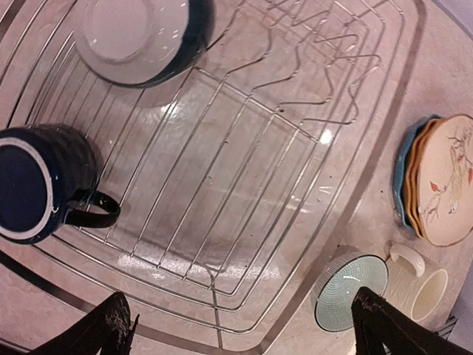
How far is the navy mug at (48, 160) from the closed-fingertip point along each camera axis (x forward, y right, z down)? Report x, y, z in mm, measured from the fingertips.

(42, -121, -62)

